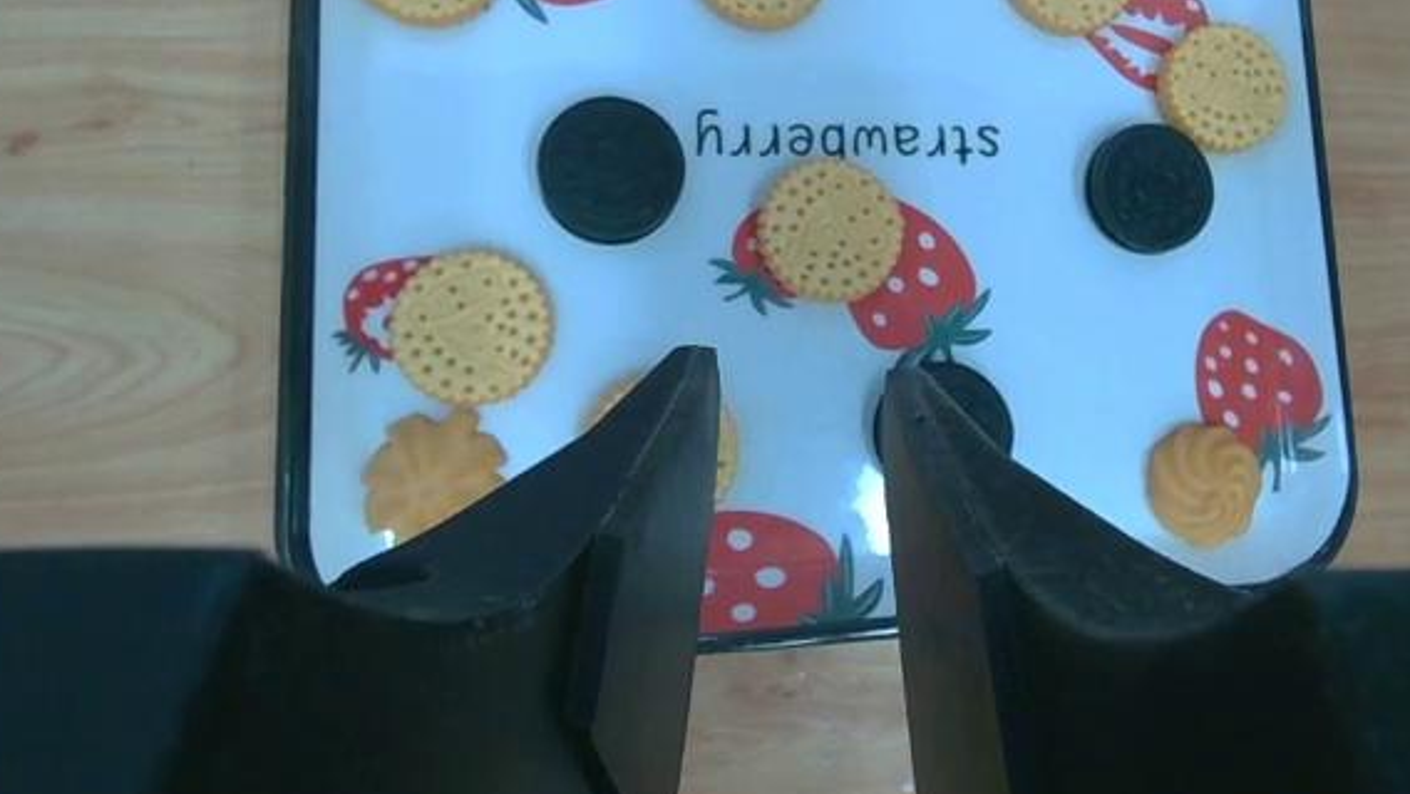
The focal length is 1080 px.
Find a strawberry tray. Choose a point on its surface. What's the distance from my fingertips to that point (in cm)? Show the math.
Where the fingertips would meet: pixel (790, 380), depth ≈ 14.9 cm
Strawberry tray: pixel (1123, 346), depth ≈ 37.8 cm
Ahead = object depth - fingertip depth = 37.8 - 14.9 = 22.9 cm
Right of the fingertips ≈ 11.6 cm
Down from the fingertips ≈ 1.7 cm
Straight-line distance = √(ahead² + right² + down²) = √(22.9² + 11.6² + 1.7²) = 25.7 cm
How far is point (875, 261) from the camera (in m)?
0.359
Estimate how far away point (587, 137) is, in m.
0.347
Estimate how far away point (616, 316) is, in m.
0.343
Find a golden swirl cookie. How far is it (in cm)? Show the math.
Position in the image: (1205, 465)
Edge pixels: (1203, 425), (1203, 547)
Apparent size = 547 - 425 = 122 px
Physical size ≈ 4.1 cm
Distance = focal length · physical size / apparent size = 1080 · 4.1 / 122 = 36.3 cm
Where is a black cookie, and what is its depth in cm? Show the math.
Position in the image: (611, 167)
Edge pixels: (610, 98), (610, 244)
Apparent size = 244 - 98 = 146 px
Physical size ≈ 4.8 cm
Distance = focal length · physical size / apparent size = 1080 · 4.8 / 146 = 35.5 cm
